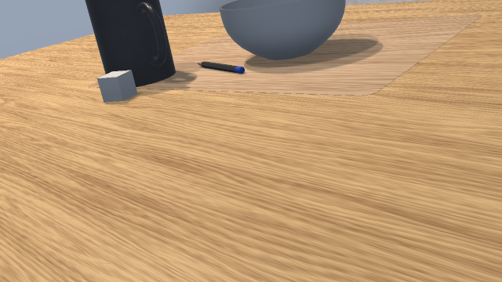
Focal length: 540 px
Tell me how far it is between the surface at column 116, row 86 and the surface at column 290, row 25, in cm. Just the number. 20
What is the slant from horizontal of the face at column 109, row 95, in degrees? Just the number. 90
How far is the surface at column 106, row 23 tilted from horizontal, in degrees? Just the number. 90
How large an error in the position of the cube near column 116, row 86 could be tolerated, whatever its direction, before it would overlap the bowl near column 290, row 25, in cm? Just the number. 12
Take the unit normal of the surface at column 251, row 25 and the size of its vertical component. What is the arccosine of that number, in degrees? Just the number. 81
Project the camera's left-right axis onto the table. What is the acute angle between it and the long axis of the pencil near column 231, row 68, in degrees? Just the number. 55
